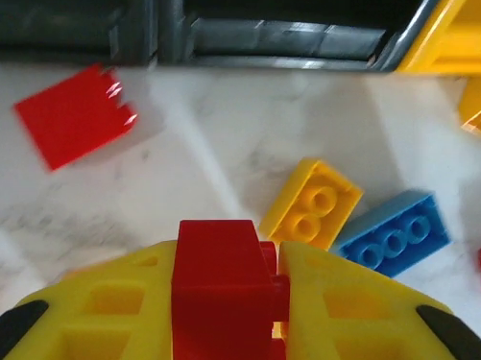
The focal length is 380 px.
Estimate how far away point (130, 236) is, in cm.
19.2
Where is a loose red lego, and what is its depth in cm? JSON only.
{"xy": [76, 116], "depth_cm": 15.6}
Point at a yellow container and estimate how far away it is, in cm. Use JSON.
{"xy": [473, 34], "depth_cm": 18.1}
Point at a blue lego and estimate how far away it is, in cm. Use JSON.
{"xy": [395, 240], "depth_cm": 20.3}
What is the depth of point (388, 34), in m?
0.17
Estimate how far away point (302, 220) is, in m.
0.19
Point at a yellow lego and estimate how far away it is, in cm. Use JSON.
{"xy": [314, 203], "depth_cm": 19.3}
